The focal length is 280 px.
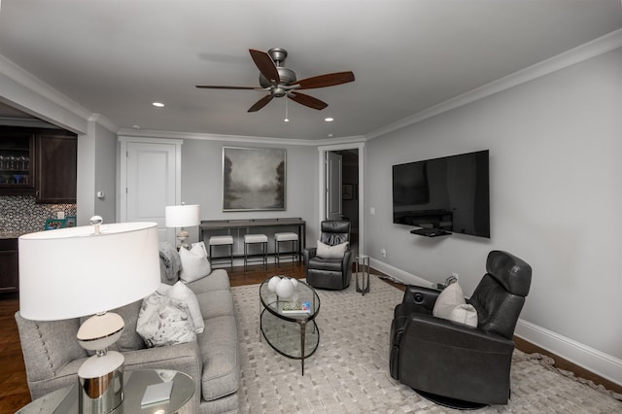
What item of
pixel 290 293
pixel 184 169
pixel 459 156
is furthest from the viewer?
pixel 184 169

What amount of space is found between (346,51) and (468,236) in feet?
8.21

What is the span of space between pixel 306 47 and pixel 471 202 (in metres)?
2.39

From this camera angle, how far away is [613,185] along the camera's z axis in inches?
83.6

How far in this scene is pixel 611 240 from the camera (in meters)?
2.14

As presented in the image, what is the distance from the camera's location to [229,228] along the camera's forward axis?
541 cm

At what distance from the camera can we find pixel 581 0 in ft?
5.60

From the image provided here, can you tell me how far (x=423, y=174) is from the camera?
3.79 meters

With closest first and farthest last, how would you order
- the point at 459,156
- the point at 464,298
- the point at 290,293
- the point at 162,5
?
the point at 162,5 → the point at 464,298 → the point at 290,293 → the point at 459,156

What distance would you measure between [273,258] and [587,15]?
5264mm

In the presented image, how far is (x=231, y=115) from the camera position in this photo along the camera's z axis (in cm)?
401

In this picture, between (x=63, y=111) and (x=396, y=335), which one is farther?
(x=63, y=111)

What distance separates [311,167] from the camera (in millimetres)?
6008

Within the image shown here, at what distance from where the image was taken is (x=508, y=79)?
278 centimetres

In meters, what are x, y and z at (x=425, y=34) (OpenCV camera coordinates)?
(0.83, -1.26, 2.03)

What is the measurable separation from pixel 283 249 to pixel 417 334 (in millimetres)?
4255

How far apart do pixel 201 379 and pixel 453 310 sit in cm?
159

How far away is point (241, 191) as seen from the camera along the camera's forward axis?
18.3 feet

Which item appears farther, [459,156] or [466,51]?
[459,156]

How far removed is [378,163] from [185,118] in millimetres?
3266

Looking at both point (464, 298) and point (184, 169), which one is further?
point (184, 169)

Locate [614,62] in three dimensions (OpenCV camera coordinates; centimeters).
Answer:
(230, -109, 211)

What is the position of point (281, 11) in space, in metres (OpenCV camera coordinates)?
(-0.19, -1.24, 1.76)
